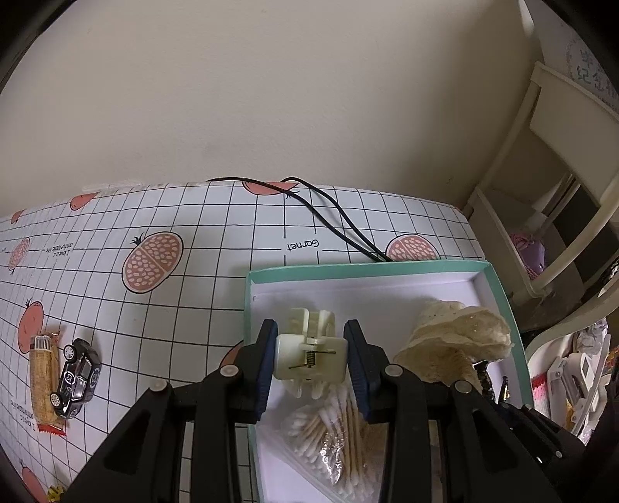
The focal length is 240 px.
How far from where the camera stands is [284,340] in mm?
108

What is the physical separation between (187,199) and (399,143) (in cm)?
28.9

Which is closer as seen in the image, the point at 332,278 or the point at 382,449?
the point at 382,449

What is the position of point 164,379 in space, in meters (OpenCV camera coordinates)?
(-0.105, 0.082, 0.135)

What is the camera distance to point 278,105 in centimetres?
24.7

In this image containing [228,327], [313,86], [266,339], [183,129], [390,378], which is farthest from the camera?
[183,129]

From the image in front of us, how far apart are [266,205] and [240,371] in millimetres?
194

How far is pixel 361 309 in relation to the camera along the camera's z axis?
0.180 m

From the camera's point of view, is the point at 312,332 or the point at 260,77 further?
the point at 260,77

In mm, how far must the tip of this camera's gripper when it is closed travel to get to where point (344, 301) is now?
59

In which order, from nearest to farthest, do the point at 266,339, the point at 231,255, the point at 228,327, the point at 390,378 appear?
the point at 390,378 → the point at 266,339 → the point at 228,327 → the point at 231,255

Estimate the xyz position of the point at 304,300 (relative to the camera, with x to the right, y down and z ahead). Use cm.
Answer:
(-0.3, 2.6, 17.9)

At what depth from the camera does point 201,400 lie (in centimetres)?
5.9

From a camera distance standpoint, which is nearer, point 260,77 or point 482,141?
point 260,77

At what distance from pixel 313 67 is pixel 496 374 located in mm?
379

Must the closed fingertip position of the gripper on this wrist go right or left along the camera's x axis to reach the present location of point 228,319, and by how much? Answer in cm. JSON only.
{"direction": "left", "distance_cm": 6.0}

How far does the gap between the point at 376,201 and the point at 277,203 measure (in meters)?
0.115

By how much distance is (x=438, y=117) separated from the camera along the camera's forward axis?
247 millimetres

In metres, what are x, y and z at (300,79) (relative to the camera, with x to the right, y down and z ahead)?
(-0.009, -0.222, 0.218)

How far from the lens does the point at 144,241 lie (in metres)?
0.197

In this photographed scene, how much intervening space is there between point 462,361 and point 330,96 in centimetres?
30.2

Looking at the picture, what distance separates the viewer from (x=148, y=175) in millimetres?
304

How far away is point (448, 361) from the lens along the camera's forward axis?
117mm

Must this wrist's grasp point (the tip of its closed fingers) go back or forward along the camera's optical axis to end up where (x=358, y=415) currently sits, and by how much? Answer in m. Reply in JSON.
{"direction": "back", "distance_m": 0.019}

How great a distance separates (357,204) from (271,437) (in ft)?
0.777

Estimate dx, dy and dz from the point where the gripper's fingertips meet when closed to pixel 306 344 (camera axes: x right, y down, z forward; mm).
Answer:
(-1, 1, -25)

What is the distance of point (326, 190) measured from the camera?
26.3 cm
